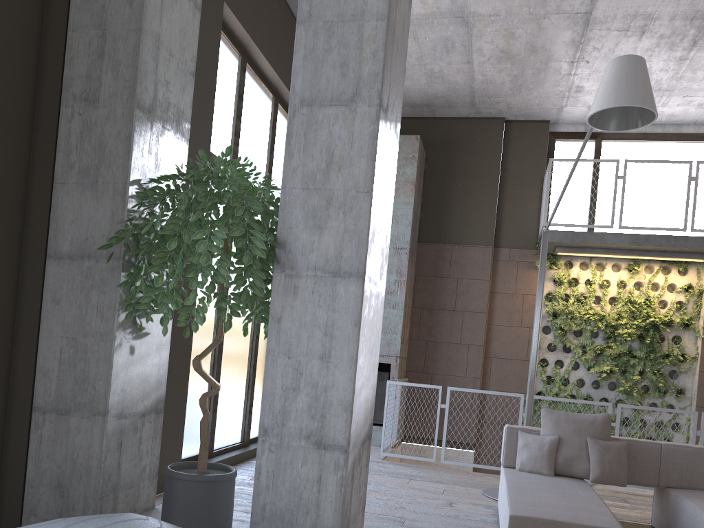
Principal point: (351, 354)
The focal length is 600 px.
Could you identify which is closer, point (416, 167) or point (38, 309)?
point (38, 309)

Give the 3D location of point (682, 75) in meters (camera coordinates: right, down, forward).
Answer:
(4.11, -3.48, 7.50)

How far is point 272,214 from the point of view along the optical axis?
9.17ft

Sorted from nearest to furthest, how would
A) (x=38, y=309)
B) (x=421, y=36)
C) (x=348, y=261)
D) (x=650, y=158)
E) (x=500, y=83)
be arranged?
(x=348, y=261) → (x=38, y=309) → (x=421, y=36) → (x=500, y=83) → (x=650, y=158)

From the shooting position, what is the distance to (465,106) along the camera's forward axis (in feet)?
29.5

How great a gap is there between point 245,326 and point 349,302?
0.87 metres

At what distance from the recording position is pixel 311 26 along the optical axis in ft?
8.48

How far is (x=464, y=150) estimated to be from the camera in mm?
9340

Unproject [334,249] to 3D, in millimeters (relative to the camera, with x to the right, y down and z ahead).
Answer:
(-74, -442, 2541)

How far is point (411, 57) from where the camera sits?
302 inches

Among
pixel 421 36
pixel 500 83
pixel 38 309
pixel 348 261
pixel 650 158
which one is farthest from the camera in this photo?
pixel 650 158

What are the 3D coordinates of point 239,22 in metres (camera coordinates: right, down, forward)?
(-1.05, -3.09, 5.61)

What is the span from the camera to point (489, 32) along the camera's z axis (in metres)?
6.94

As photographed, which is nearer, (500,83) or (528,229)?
(500,83)

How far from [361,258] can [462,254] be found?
708 centimetres

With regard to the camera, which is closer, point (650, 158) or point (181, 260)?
point (181, 260)

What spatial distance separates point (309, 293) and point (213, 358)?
3748mm

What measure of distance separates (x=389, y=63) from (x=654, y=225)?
773cm

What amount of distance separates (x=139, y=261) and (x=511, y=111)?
774cm

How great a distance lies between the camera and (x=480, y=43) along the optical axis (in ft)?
23.6

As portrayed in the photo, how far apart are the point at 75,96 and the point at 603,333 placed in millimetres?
8089

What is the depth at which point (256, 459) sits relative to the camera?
2599 mm

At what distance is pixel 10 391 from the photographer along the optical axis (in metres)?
2.89
